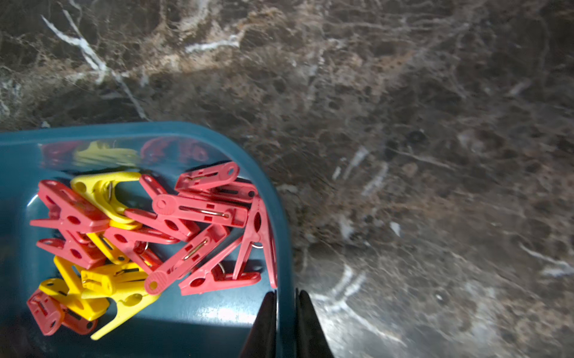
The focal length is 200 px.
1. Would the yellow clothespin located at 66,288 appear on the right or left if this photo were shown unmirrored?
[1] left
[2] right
[1]
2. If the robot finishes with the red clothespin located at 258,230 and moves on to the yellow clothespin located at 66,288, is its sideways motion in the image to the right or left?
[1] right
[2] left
[2]
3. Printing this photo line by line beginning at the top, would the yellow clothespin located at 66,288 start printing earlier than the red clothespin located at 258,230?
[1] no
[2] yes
[1]
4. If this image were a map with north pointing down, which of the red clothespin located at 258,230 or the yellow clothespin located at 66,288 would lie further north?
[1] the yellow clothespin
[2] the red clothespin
[1]
